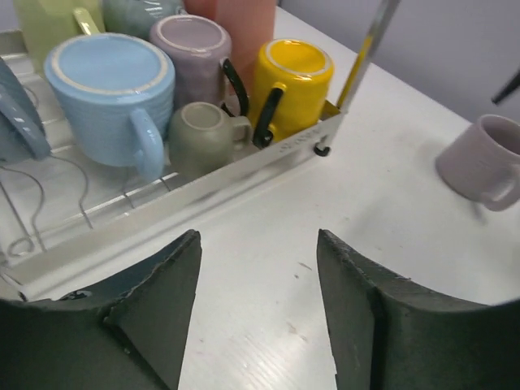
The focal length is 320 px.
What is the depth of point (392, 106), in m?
0.568
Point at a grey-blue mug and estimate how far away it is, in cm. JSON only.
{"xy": [22, 133], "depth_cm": 25.2}
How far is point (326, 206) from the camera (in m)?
0.389
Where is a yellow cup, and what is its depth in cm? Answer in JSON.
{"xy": [293, 71], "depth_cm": 31.1}
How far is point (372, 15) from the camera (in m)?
0.654
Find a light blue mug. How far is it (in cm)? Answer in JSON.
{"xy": [112, 80], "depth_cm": 25.6}
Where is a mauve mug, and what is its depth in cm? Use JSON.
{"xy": [479, 166], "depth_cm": 41.8}
